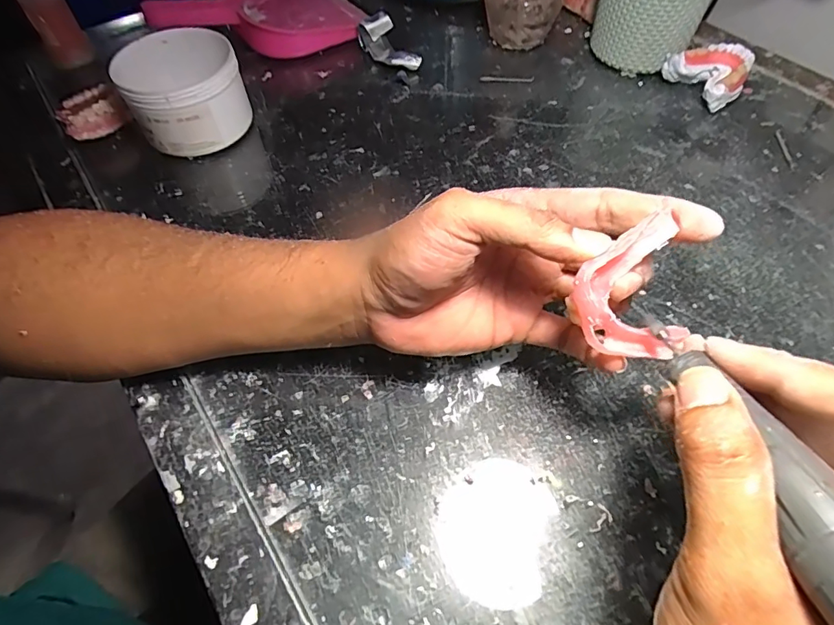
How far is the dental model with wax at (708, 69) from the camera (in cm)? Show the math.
Edges: (661, 67), (752, 67)
Actual size ≈ 7.9 cm
Size in pixels = 752 - 661 = 91 px
Focal length ≈ 490 px
Depth = focal length × actual size / size in pixels = 490 × 7.9 / 91 = 42.5 cm
